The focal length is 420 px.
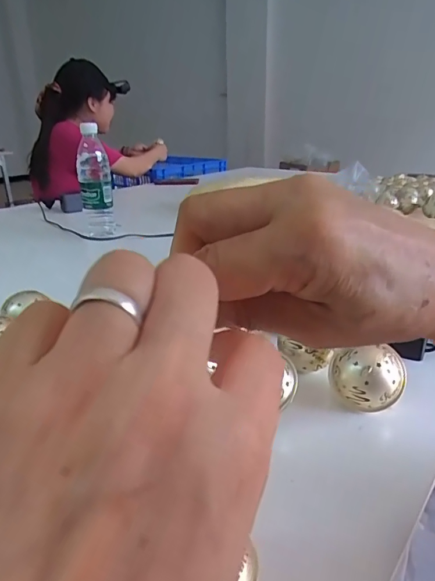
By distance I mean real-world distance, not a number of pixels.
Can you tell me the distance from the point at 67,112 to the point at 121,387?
71.01 inches

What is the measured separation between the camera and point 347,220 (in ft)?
0.45

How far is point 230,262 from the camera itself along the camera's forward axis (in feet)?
0.46

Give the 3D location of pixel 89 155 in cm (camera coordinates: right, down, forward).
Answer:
(-25.7, -27.3, 84.4)

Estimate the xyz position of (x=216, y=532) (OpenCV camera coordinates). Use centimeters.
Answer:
(0.0, 4.5, 7.8)

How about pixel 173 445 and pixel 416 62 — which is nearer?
pixel 173 445

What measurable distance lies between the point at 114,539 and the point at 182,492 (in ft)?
0.04

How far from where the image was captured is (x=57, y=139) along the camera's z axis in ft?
5.17

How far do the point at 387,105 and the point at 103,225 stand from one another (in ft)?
1.92

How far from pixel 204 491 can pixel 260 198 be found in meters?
0.10

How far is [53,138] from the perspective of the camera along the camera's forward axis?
159.2 centimetres

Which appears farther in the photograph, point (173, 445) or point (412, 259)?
point (412, 259)

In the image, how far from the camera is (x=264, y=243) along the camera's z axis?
0.452 ft

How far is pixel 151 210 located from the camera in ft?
4.83

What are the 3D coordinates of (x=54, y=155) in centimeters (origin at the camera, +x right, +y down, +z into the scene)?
(-62.3, -51.8, 160.5)

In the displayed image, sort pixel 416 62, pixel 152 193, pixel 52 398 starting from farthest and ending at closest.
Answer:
1. pixel 152 193
2. pixel 416 62
3. pixel 52 398

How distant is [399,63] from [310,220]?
19.16 inches

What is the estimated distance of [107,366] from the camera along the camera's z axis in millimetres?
84

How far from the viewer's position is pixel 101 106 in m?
1.65

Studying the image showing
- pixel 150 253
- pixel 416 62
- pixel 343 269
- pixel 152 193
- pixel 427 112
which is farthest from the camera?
pixel 152 193

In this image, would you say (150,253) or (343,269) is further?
(150,253)

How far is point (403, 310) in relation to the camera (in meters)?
0.15

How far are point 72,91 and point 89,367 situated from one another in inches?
70.00
